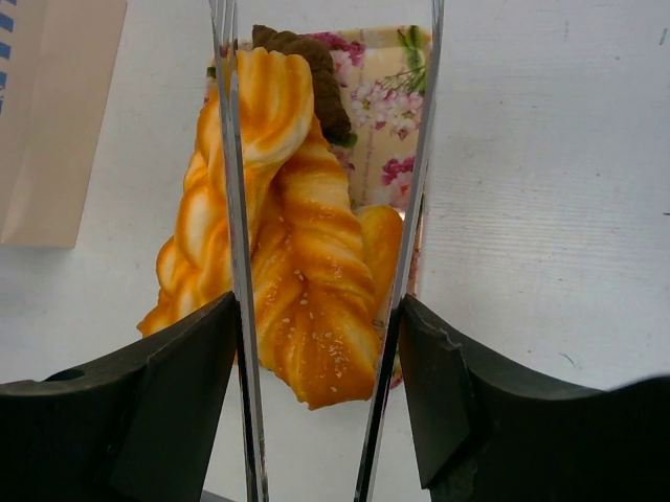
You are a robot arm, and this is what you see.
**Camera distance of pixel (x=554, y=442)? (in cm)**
5.0

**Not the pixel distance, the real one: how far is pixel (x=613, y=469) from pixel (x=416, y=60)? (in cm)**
35.4

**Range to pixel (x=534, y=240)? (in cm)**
30.9

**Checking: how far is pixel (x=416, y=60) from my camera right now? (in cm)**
33.9

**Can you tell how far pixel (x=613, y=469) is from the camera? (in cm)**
4.0

